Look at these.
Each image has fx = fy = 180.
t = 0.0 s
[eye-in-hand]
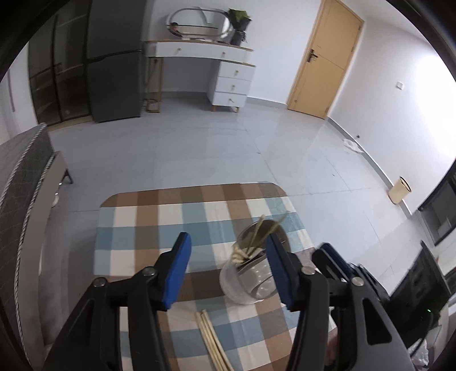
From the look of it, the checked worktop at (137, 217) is forty-two centimetres from the camera.
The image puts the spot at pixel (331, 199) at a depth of one hundred eighteen centimetres.
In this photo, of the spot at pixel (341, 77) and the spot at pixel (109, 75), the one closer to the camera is the spot at pixel (109, 75).
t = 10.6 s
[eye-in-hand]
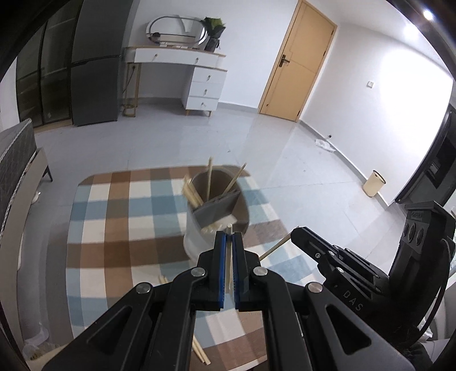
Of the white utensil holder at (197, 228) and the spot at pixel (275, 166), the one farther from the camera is the spot at pixel (275, 166).
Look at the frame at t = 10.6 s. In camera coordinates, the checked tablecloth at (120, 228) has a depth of thirty-six centimetres.
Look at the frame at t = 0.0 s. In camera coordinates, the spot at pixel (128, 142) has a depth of one hundred fourteen centimetres.
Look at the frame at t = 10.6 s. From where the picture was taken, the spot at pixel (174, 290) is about six centimetres away.
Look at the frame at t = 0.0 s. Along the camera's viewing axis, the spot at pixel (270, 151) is one hundred forty centimetres out.
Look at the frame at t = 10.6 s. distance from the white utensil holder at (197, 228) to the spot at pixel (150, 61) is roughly one hundred fifty-eight centimetres
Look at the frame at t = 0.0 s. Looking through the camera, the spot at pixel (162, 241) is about thirty-nine centimetres away.
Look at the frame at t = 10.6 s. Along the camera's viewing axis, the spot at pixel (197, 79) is one hundred forty-two centimetres out.
